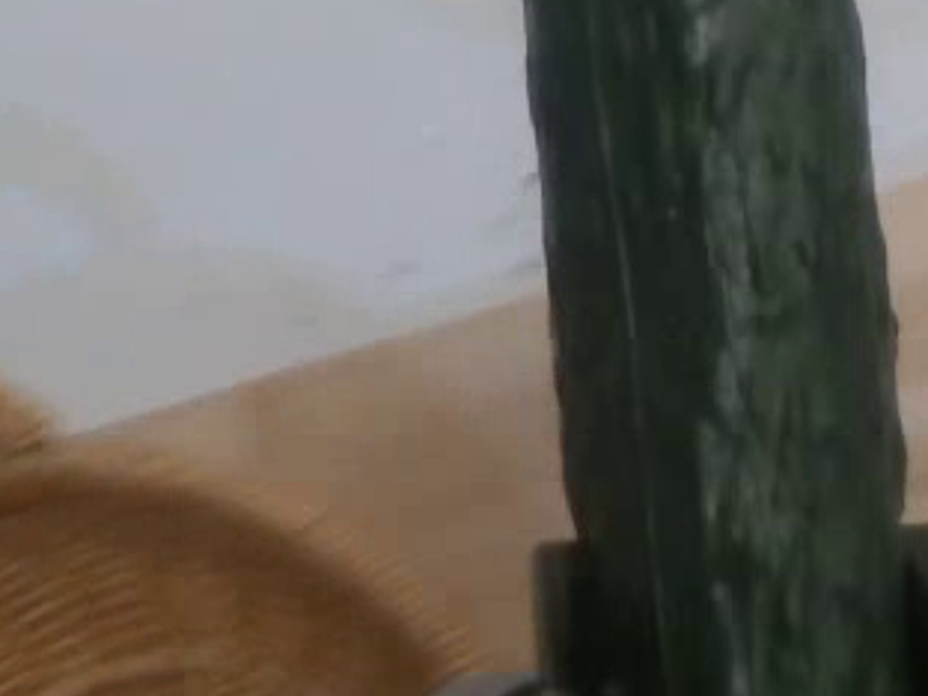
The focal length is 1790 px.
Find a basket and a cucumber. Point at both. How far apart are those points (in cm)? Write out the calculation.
Basket: at (69, 629), depth: about 42.9 cm
Cucumber: at (697, 55), depth: about 15.6 cm
Offset in the image plane: about 14.3 cm
Depth offset = 42.9 - 15.6 = 27.3 cm
Straight-line distance = sqrt(offset in the image plane^2 + depth offset^2) = sqrt(14.3^2 + 27.3^2) = 30.8 cm
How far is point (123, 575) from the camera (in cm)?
41.8
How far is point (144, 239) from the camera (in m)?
0.475
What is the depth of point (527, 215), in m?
0.440
